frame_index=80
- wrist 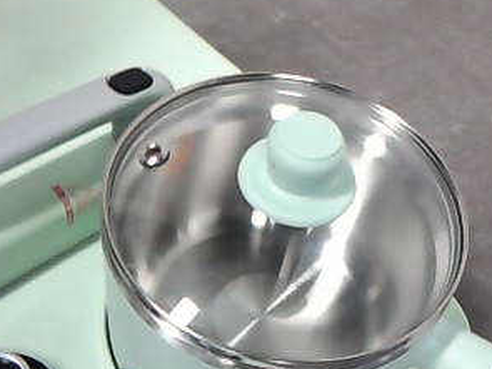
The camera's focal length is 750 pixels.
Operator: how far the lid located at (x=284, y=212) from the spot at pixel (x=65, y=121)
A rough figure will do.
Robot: around 5 inches
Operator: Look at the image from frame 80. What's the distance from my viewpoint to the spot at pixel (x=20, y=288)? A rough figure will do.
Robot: around 15 inches
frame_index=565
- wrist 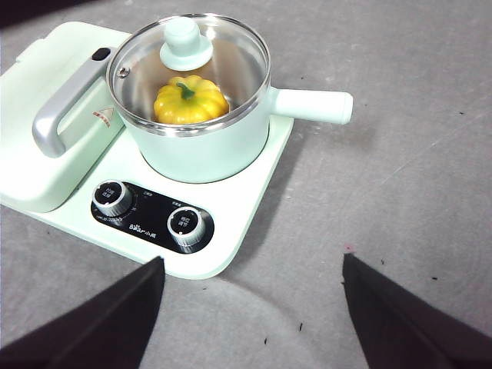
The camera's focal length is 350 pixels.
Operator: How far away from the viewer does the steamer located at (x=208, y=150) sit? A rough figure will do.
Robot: around 13 inches
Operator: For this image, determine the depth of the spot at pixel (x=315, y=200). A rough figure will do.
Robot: around 16 inches
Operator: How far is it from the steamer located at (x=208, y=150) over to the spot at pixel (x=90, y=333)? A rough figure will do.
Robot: around 10 inches
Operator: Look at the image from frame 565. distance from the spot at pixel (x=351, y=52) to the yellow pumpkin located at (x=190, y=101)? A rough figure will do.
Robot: around 12 inches
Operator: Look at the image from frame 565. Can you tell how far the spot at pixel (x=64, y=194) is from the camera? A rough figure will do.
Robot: around 14 inches
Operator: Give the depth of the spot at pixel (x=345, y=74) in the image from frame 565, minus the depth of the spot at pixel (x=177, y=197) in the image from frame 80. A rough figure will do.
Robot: 7 inches
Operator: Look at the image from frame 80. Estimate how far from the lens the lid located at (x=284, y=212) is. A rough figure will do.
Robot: around 12 inches
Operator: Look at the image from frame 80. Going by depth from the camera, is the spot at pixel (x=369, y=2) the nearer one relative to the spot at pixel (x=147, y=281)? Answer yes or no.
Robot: no
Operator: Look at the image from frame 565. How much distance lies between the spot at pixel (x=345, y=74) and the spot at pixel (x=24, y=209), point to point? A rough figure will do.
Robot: around 18 inches
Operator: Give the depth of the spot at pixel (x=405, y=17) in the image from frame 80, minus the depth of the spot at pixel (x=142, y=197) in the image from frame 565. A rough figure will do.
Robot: 12 inches
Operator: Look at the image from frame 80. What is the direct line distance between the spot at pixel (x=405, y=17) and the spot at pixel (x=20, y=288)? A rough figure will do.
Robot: around 17 inches
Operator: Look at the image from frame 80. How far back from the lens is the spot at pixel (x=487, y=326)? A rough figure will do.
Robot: around 18 inches
